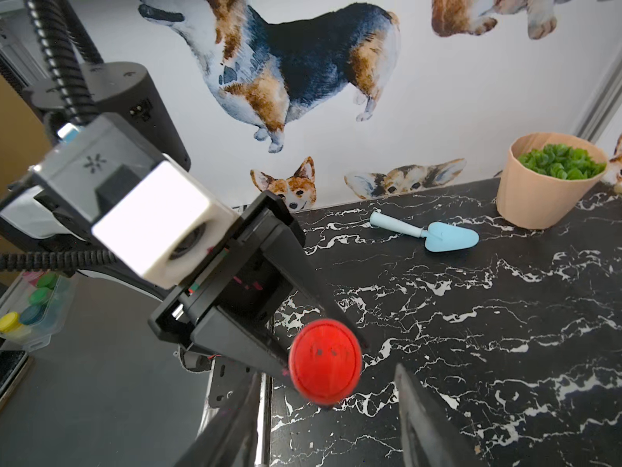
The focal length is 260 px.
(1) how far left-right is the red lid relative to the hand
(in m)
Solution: 0.002 metres to the left
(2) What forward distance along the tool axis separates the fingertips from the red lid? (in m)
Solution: 0.019 metres
